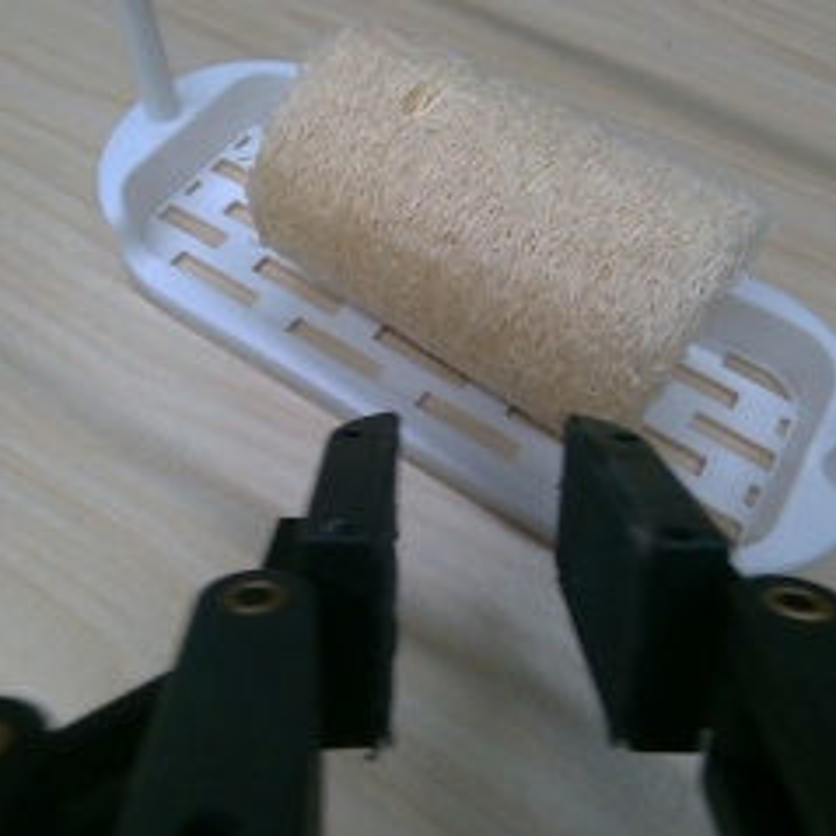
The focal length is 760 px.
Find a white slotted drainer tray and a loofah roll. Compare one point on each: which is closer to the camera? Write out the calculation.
White slotted drainer tray: pixel (764, 400), depth ≈ 15.4 cm
Loofah roll: pixel (512, 232), depth ≈ 11.6 cm
Comparison: 11.6 < 15.4
Closer to the camera: loofah roll
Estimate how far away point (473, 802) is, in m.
0.121
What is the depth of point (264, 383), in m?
0.155
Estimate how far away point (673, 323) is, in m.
0.108
